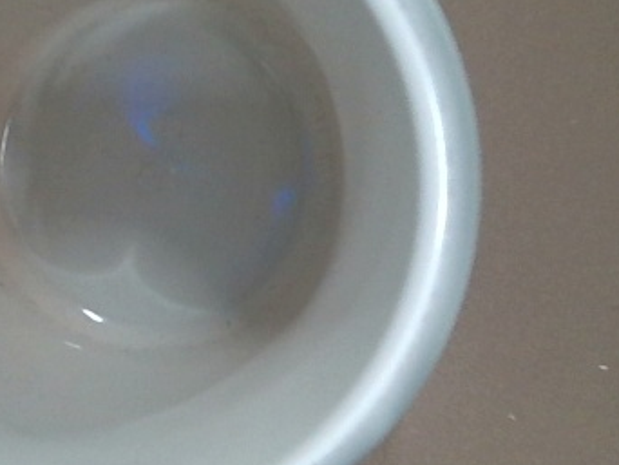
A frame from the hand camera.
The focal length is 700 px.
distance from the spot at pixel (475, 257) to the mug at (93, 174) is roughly 9.5 cm
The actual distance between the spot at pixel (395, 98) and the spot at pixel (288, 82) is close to 7.5 cm.
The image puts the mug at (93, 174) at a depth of 16.4 cm.
